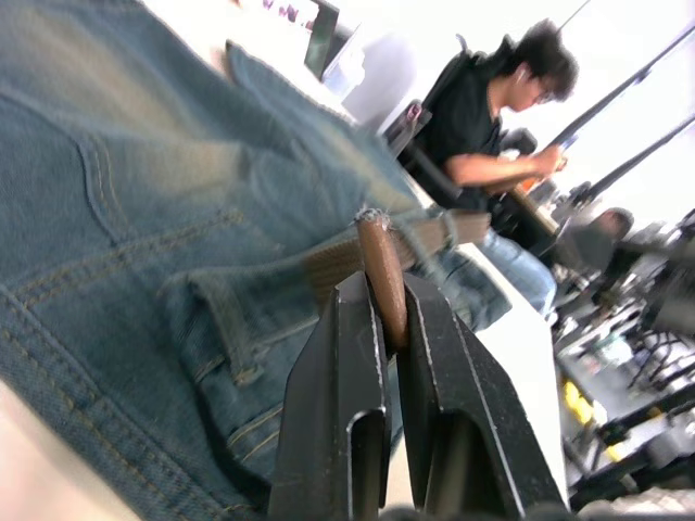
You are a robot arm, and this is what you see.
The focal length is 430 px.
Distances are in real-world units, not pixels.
distance from the spot at pixel (x=83, y=67) to the spot at pixel (x=99, y=368) is roughly 20 centimetres
Seen from the camera, the spot at pixel (x=224, y=295) lies at a depth of 19 centimetres.
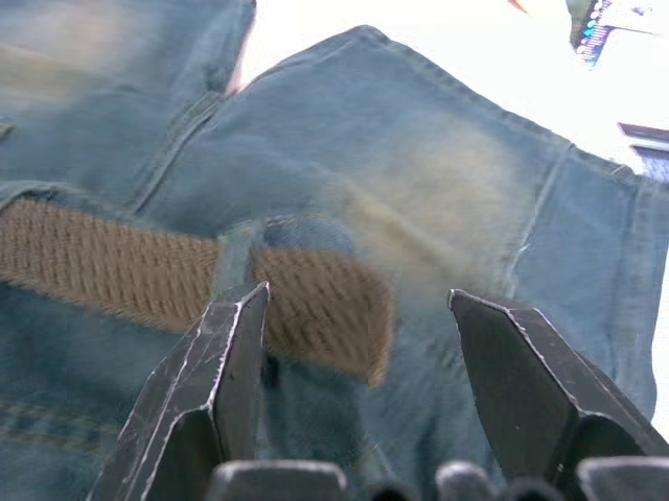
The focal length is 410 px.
distance from the spot at pixel (x=474, y=203) to the spot at pixel (x=590, y=328) is roughly 9 centimetres
Seen from the camera, the spot at pixel (x=480, y=195) lies at a depth of 25 centimetres.
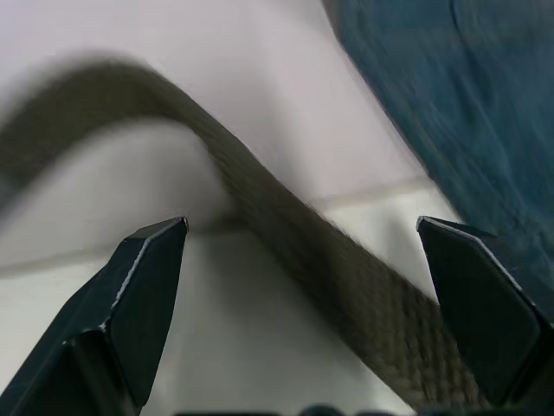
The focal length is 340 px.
distance from the spot at pixel (x=408, y=99) to the spot at pixel (x=147, y=262) is roughly 13 centimetres
Seen from the camera, the spot at pixel (x=468, y=261) lies at a depth of 7 centimetres.
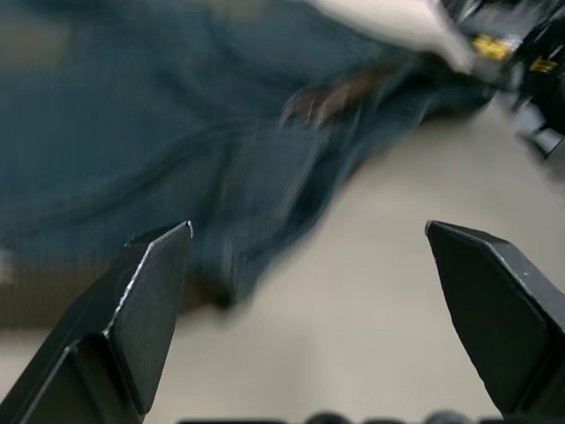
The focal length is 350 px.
distance from the spot at pixel (x=558, y=185) to the spot at pixel (x=408, y=127) is roughly 15 centimetres
Seen from the camera, the spot at pixel (x=408, y=127) lies at a depth of 28 centimetres.
